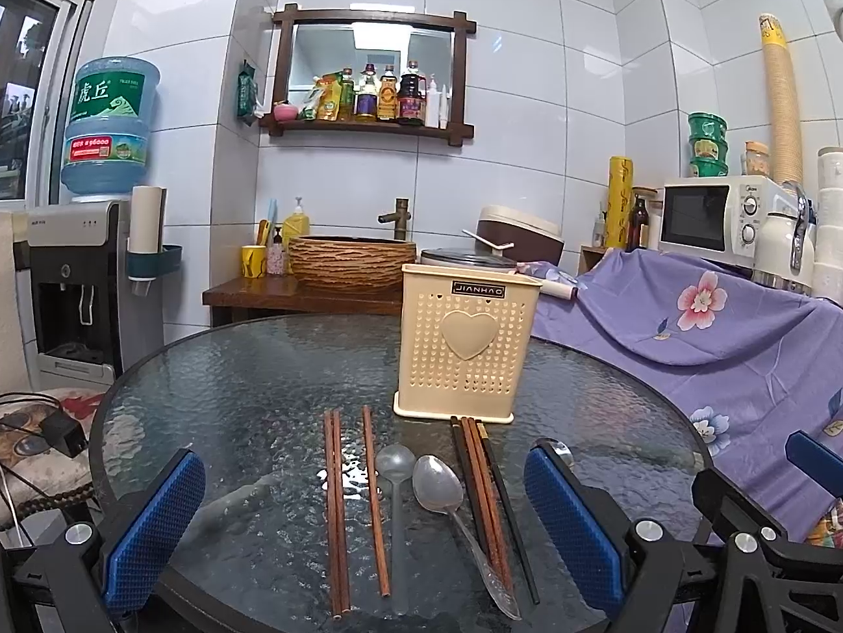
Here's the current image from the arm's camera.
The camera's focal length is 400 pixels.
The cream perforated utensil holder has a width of 13.1 centimetres.
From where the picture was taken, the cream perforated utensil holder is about 38.7 centimetres away.
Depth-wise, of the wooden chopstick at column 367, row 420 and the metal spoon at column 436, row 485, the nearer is the metal spoon.
